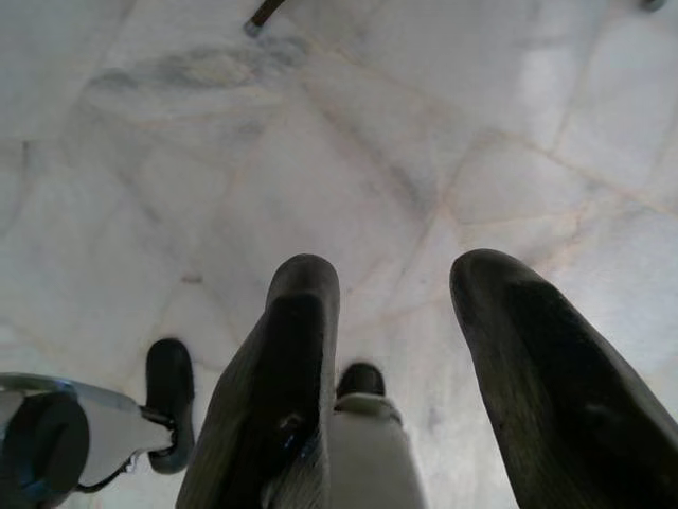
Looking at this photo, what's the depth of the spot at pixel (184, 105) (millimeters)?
The spot at pixel (184, 105) sits about 698 mm away.
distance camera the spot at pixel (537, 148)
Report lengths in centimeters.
The depth is 65.0 cm.
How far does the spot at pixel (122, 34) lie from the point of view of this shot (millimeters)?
Depth: 731 mm.
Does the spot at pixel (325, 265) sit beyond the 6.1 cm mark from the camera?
yes
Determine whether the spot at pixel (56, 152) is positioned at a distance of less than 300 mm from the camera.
no
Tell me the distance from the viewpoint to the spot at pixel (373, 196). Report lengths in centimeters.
About 66.2 cm from the camera.
